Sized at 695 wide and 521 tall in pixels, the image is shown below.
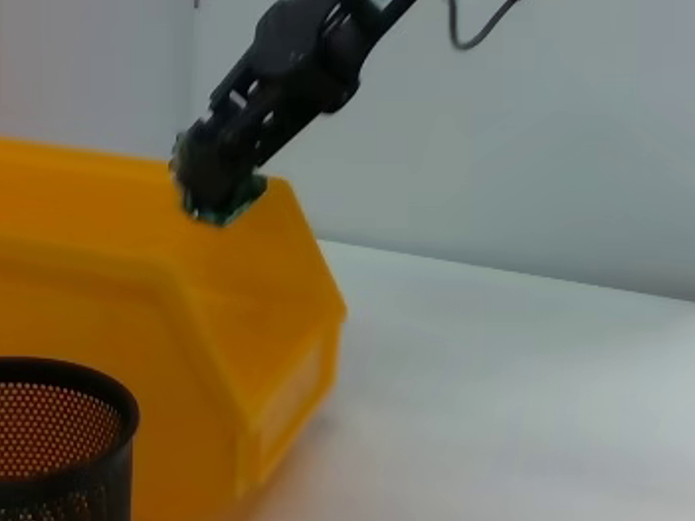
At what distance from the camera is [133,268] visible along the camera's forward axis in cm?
44.5

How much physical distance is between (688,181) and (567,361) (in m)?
0.195

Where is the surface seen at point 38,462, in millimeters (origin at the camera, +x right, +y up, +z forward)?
(-101, -66, 397)

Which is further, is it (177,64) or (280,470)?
(177,64)

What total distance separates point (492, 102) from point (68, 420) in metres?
0.515

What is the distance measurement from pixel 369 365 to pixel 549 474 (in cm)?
13.9

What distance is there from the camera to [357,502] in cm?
53.0

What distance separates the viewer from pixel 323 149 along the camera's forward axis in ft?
2.897

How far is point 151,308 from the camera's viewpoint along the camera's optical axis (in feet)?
1.474

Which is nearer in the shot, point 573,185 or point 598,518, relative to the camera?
point 598,518

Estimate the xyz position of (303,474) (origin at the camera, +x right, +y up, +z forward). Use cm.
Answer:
(-2.0, -9.6, 55.0)

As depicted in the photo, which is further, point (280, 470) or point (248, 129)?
point (280, 470)

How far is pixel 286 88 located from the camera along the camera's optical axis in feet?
1.544

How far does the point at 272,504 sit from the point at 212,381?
0.094m

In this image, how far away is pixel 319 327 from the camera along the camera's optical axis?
55.3 centimetres

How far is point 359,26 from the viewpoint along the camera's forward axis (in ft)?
1.528

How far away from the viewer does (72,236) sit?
0.594m

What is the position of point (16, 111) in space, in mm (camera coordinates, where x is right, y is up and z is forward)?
(-185, 83, 670)

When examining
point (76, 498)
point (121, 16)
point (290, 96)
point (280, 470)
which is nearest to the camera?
point (76, 498)

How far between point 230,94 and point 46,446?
16.4 centimetres

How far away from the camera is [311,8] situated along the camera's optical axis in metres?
0.465

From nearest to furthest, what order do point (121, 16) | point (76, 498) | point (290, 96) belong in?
point (76, 498)
point (290, 96)
point (121, 16)

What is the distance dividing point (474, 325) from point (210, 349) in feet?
1.066
